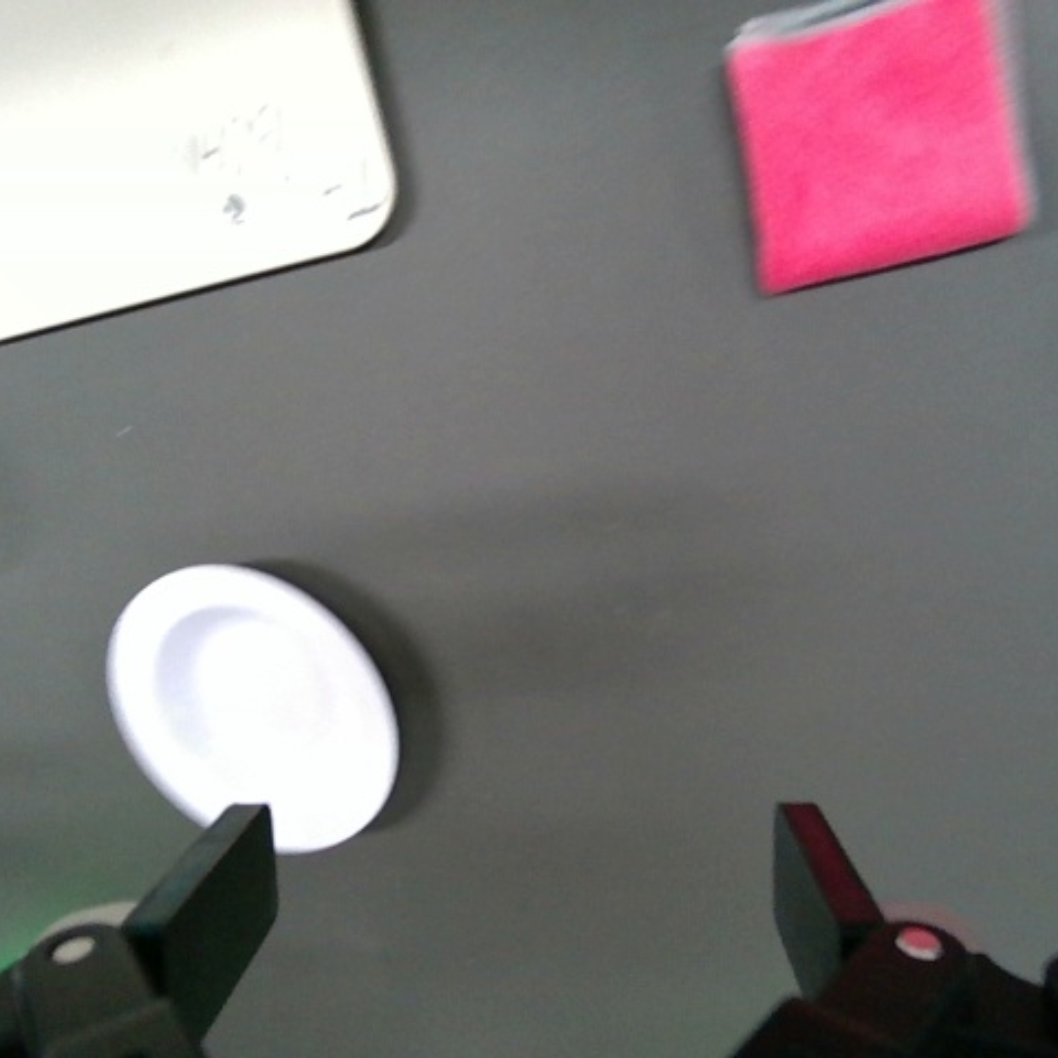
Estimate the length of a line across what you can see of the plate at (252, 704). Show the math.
True size ≈ 21.9 cm
Edges: (144, 590), (363, 829)
Size in the image = √((363 − 144)² + (829 − 590)²) = 324 px
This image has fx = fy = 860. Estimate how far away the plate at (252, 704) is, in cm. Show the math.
Depth = focal length × true size ÷ size in the image = 860 × 21.9 ÷ 324 = 58.1 cm
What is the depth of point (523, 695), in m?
0.556
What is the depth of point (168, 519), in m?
0.590
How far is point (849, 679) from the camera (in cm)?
49.3
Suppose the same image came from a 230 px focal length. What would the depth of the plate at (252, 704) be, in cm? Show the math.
Depth = focal length × true size ÷ size in the image = 230 × 21.9 ÷ 324 = 15.5 cm
